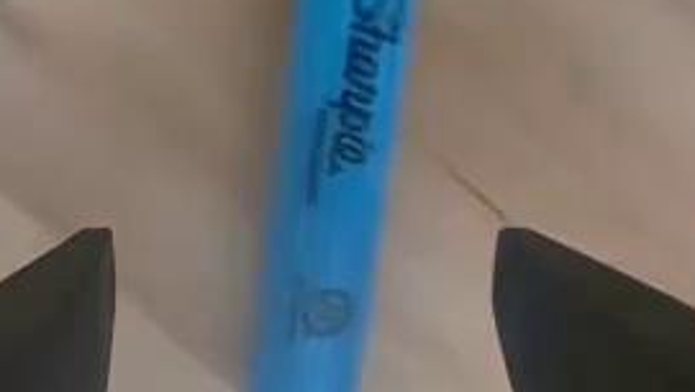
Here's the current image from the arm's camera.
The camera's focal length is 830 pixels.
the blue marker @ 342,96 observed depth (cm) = 12.0
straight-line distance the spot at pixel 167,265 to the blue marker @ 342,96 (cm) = 4.8
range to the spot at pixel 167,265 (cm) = 14.5
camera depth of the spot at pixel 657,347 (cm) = 7.9
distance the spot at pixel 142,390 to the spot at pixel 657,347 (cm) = 10.0
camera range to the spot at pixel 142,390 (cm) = 15.1
